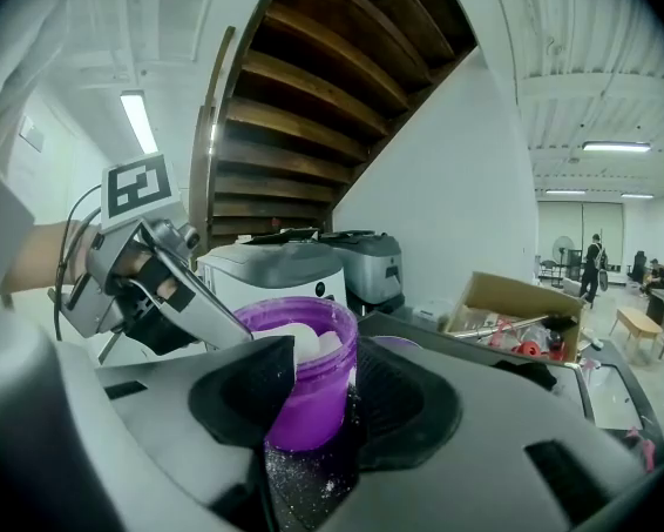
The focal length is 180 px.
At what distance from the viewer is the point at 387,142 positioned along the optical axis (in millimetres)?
1269

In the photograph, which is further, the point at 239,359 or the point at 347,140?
the point at 347,140

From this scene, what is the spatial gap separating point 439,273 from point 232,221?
1843 millimetres

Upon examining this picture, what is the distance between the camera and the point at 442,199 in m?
1.088

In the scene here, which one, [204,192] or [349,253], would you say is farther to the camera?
[204,192]

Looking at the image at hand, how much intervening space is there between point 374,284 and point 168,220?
41.31 inches

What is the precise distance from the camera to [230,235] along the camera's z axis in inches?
62.63

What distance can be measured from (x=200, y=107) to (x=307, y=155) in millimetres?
1197

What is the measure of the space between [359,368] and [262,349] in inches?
2.43

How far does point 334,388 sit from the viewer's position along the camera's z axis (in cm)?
15.7

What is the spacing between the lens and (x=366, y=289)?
1071 millimetres

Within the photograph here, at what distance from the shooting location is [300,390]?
138 millimetres

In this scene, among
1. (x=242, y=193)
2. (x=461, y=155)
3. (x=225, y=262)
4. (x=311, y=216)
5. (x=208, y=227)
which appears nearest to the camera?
(x=225, y=262)

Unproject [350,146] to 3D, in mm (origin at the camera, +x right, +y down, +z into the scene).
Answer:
(156, -973, 1263)

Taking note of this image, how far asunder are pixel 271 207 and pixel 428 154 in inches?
56.10

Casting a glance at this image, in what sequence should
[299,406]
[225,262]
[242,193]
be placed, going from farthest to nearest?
[242,193] → [225,262] → [299,406]

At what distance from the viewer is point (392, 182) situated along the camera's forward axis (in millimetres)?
1337

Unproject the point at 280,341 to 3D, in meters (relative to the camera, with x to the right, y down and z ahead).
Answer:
(-0.029, 0.044, 0.098)

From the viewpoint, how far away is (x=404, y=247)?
137.6 centimetres

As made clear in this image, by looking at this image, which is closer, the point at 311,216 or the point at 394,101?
the point at 394,101

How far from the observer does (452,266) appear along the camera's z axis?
44.68 inches

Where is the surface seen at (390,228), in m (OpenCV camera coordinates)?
(0.492, -0.312, 1.441)

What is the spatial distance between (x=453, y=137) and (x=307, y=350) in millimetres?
1495
